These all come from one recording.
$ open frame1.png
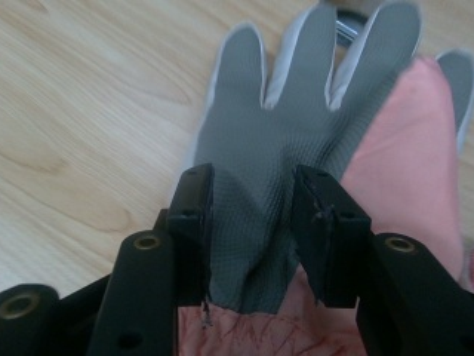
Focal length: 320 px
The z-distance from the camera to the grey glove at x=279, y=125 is 11.1cm.
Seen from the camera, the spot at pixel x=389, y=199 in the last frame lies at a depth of 9.4cm.
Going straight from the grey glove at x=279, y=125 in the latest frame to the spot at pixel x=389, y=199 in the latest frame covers 4.2cm.
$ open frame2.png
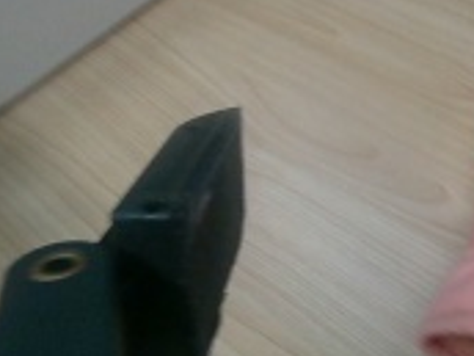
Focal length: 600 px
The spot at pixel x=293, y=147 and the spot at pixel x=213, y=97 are 6.1cm apart.
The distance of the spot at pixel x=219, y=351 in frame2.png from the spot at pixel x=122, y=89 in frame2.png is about 17.2cm.
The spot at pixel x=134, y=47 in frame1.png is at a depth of 16.8cm.
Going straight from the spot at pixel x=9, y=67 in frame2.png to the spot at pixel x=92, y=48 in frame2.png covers 5.2cm.
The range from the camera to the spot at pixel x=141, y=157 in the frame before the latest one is 14.8cm.
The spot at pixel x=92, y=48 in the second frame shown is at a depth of 38.9cm.
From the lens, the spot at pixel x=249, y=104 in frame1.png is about 12.2cm away.
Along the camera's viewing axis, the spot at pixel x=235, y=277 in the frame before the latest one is 8.7cm out.
